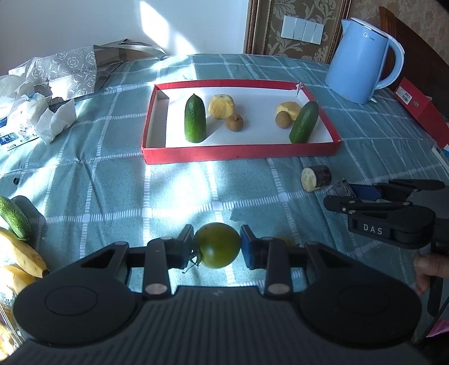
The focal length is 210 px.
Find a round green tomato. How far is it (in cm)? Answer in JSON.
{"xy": [218, 244], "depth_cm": 13.1}
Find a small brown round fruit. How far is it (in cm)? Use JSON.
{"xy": [235, 122], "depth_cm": 32.0}
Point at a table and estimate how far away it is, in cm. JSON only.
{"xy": [112, 169], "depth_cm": 28.4}
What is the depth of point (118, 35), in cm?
56.3
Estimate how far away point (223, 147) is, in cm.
27.7
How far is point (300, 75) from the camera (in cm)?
51.1
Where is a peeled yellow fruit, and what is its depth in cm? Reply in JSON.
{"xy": [222, 105], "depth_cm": 33.2}
